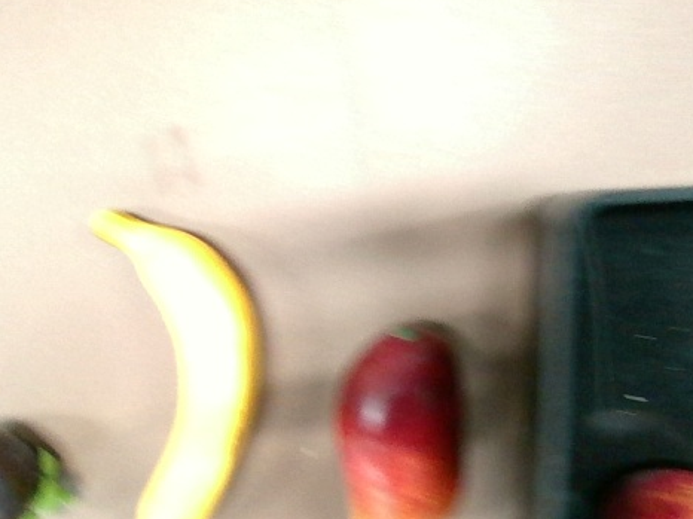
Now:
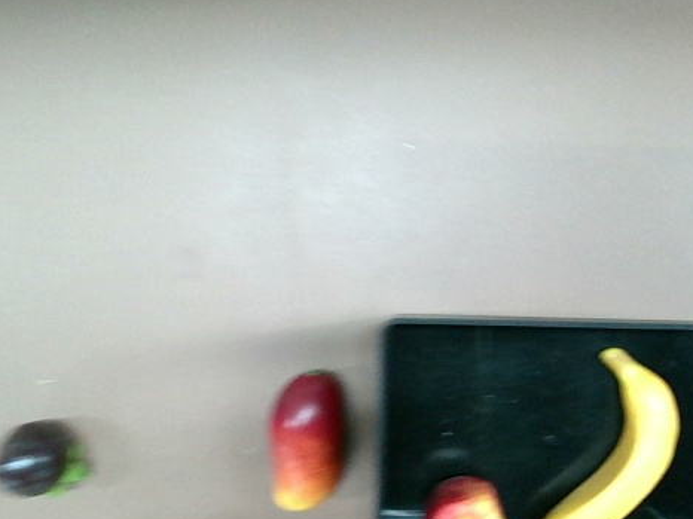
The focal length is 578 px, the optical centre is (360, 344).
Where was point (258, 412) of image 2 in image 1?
[309, 393]
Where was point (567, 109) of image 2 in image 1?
out of view
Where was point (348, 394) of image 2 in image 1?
[457, 358]
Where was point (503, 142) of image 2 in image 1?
out of view
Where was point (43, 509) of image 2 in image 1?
out of view
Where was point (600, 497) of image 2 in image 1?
out of view
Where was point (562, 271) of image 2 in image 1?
out of view
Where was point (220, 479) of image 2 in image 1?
[261, 493]
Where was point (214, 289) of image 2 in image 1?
[219, 193]
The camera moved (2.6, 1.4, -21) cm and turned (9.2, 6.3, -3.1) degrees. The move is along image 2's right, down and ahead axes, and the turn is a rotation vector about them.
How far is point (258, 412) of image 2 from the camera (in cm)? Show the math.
In image 1: (309, 393)
Lens distortion: small
With the camera's turn undone = (309, 393) rotated by (-9.2, -6.3, 3.1) degrees = (236, 486)
Disparity in y = 486 - 412 = 74 px
Pixels from centre = 486 - 344 = 142 px
Depth = (focal length · move down - pixels from centre · move ahead) / disparity = (578 · 1.4 - 142 · (-21)) / 74 = (809.2 - (-2982)) / 74 = 3791.2 / 74 = 51.2 cm
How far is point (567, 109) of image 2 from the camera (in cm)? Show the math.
In image 1: out of view, so can't triangulate
Depth by eye ≈ 47.4 cm
